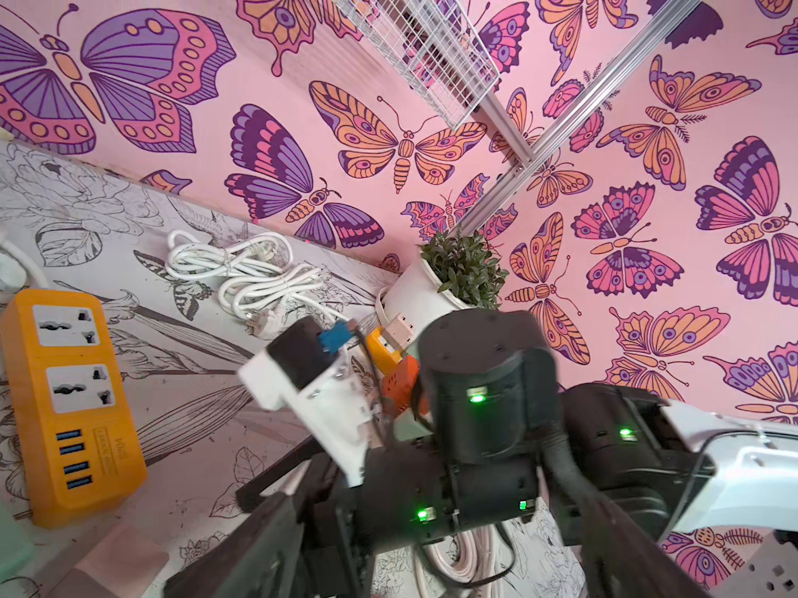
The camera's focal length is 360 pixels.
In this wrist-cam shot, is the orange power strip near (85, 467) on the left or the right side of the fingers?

left

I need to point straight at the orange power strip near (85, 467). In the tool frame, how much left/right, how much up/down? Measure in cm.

left 23.4 cm, down 10.3 cm

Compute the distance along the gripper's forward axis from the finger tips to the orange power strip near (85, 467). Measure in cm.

10.3 cm

